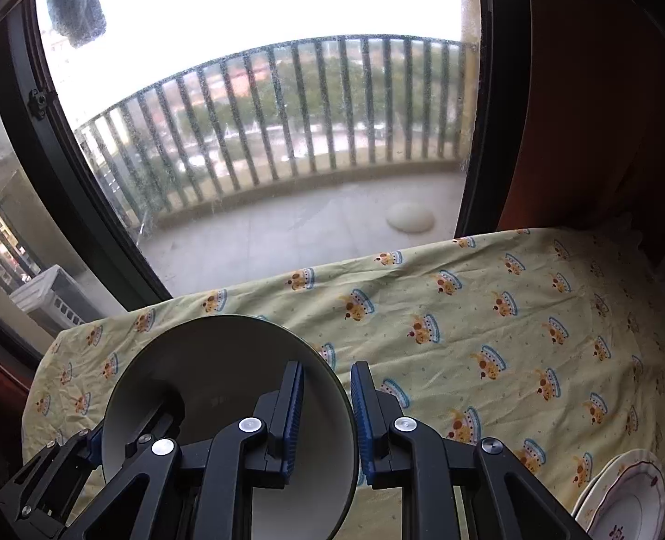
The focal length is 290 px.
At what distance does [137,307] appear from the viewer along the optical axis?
1.708 feet

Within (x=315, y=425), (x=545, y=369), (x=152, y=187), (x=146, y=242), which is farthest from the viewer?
(x=146, y=242)

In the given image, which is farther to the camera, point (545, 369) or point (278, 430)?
point (545, 369)

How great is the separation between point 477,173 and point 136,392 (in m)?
0.613

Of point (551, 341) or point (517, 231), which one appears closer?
point (551, 341)

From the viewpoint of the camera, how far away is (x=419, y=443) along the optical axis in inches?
2.58

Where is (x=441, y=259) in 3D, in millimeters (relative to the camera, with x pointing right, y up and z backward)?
(145, 16, -362)

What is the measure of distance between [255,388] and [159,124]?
45.4 centimetres

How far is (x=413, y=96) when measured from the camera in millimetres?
408

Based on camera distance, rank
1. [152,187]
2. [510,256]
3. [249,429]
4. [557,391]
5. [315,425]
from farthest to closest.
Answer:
[152,187]
[510,256]
[557,391]
[315,425]
[249,429]

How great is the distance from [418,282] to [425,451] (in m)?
0.292

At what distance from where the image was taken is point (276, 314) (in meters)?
0.329

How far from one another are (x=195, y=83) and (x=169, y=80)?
0.146 feet

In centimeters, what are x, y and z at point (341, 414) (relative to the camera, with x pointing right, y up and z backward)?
(0.4, -5.4, -9.7)

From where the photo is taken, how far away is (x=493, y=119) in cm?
40.6

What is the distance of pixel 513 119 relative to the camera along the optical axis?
0.384 m

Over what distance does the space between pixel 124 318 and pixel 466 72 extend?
27.25 inches

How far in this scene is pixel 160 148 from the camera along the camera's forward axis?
0.390m

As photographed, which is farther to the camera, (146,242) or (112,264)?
(146,242)

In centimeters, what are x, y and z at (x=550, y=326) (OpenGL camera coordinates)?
(27.5, -6.3, -27.7)

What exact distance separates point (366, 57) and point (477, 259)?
0.350 m

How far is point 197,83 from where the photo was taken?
0.335 metres

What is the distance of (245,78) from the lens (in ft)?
1.149
